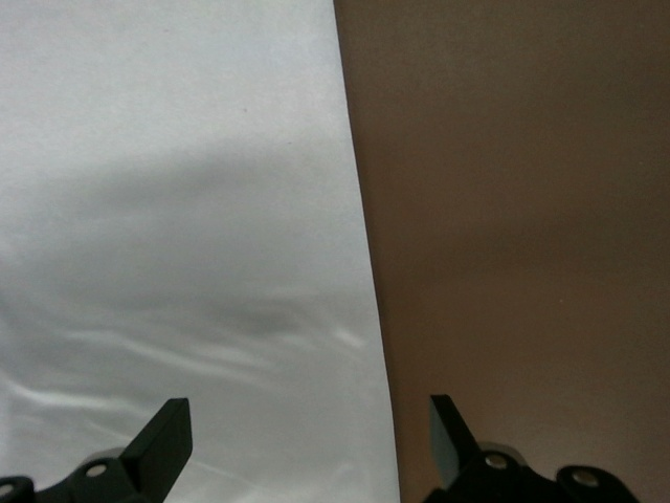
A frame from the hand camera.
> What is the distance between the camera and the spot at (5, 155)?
Roughly 10.2 inches.
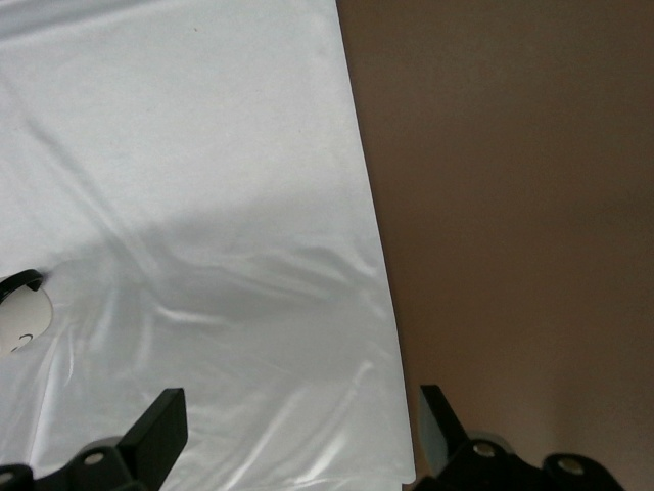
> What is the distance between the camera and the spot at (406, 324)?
Roughly 19.0 inches.
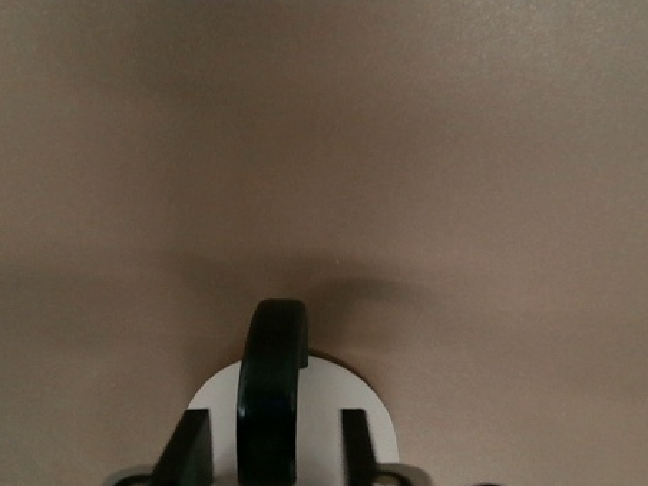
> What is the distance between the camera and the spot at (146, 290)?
Roughly 8.4 inches.
